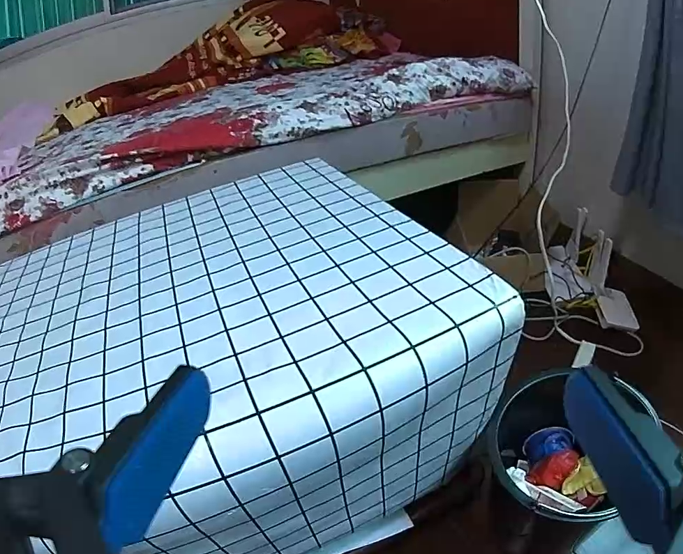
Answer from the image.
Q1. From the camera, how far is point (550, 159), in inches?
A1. ~44 in

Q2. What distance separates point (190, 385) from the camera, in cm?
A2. ~11 cm

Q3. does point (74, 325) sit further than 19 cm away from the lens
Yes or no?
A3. Yes

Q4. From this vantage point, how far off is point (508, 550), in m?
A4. ~0.52 m

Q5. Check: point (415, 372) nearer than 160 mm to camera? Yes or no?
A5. No

